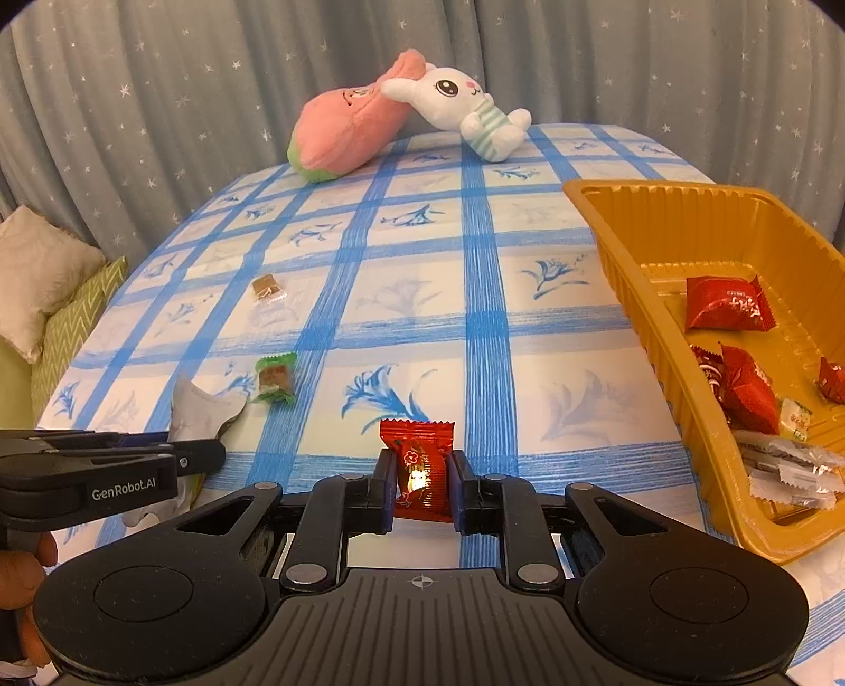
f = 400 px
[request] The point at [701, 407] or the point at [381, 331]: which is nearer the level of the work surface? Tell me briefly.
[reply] The point at [381, 331] is lower.
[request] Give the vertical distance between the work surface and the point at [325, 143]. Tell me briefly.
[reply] It's 69 mm up.
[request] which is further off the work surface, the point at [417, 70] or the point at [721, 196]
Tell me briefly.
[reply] The point at [417, 70] is higher.
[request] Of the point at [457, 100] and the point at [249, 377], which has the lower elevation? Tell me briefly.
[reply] The point at [249, 377] is lower.
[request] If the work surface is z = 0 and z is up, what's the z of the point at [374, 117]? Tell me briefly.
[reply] It's 79 mm up.
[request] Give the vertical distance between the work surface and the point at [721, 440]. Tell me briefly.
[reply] It's 65 mm up.
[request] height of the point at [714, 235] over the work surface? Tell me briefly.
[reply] It's 26 mm up.
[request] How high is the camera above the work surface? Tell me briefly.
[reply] It's 172 mm up.
